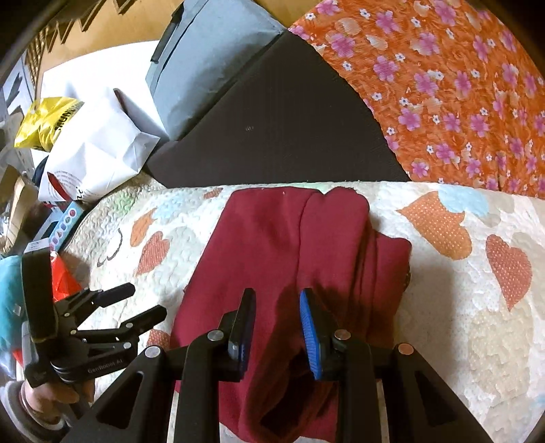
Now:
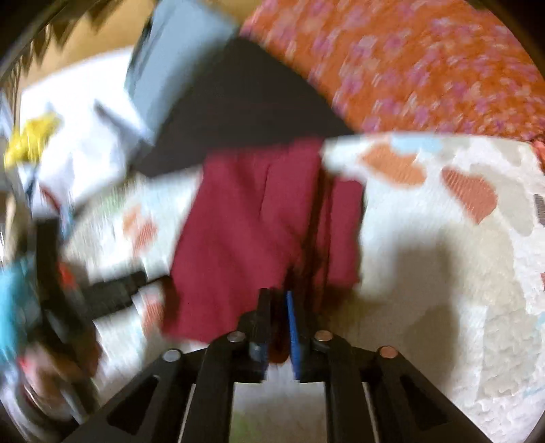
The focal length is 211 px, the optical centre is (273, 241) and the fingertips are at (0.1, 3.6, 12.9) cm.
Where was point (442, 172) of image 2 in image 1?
[485, 244]
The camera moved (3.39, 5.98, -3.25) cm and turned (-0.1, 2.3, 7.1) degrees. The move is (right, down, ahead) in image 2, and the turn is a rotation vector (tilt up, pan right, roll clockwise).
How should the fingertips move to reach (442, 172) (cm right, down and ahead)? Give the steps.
Match in image 1: (485, 244)
Lens distortion: too large to triangulate
Depth ≈ 19.9 cm
Right of the camera ≈ 22.1 cm
Down from the camera ≈ -9.0 cm
Offset = (right, down, depth) − fingertips = (22.1, -9.0, 19.9) − (0.1, 3.6, 12.9) = (22.0, -12.6, 7.0) cm
If I closed now, would that point be between the fingertips? no
